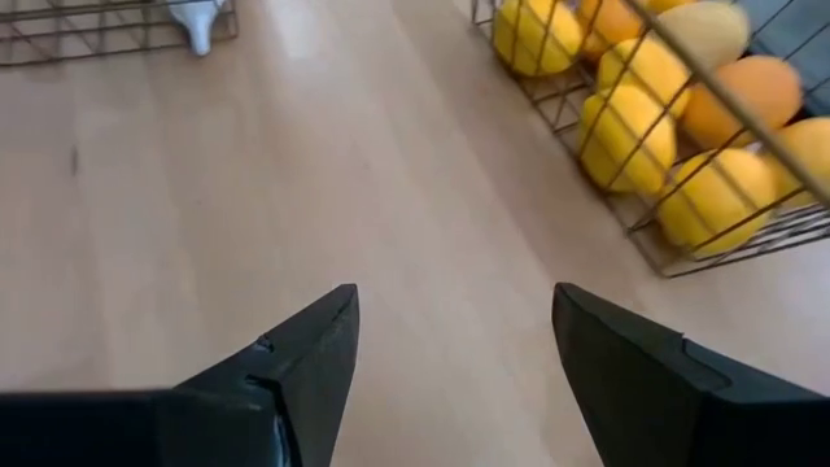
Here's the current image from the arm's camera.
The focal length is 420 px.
In the photo, the yellow lemon @ (693, 225) is found to the right of the gripper.
Comparing the yellow fruit @ (620, 127) with the fruit basket @ (53, 30), the fingertips are nearer to the yellow fruit.
Along the gripper's pointing direction, the yellow lemon @ (693, 225) lies ahead of the fingertips by 0.14 meters.
